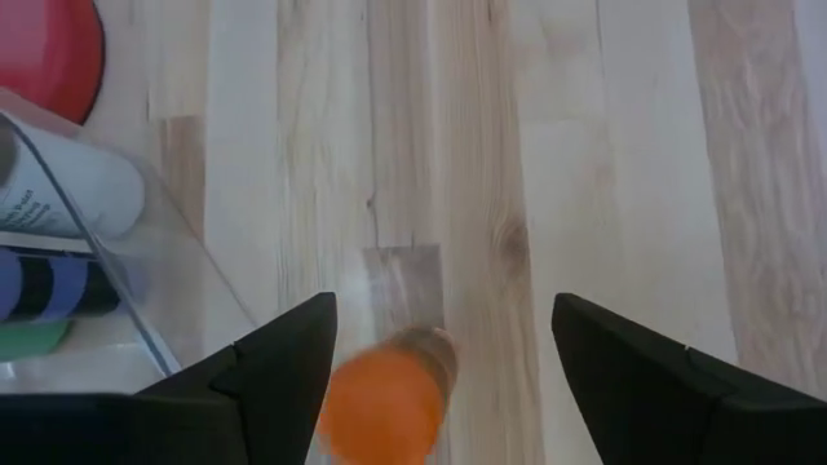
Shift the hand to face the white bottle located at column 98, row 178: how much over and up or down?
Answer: 171 mm left, then 11 mm up
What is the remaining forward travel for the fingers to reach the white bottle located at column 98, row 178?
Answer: around 109 mm
